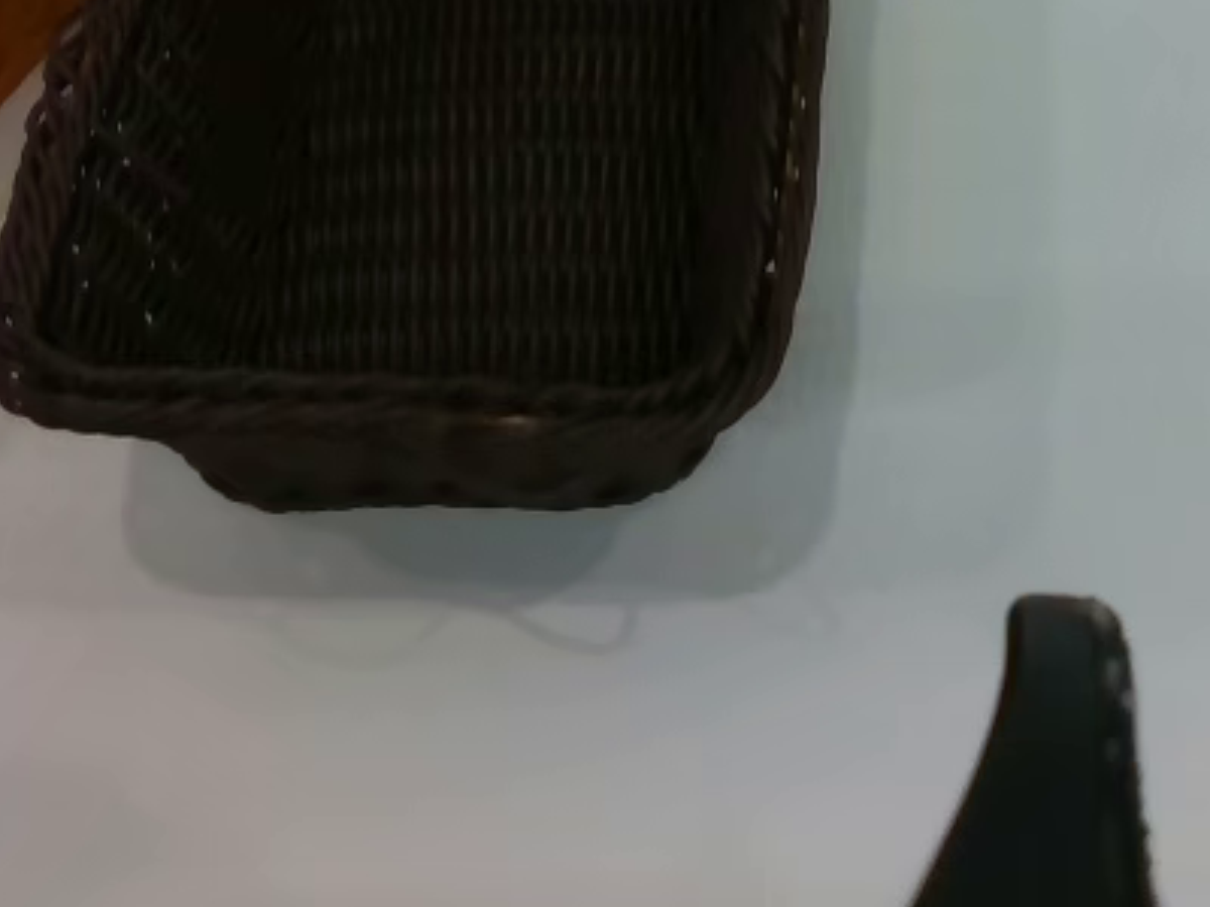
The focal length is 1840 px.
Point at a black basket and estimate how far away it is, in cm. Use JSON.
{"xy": [425, 58], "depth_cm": 63.1}
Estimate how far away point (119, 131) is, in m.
0.53
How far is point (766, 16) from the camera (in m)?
0.53
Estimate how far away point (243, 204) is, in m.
0.58
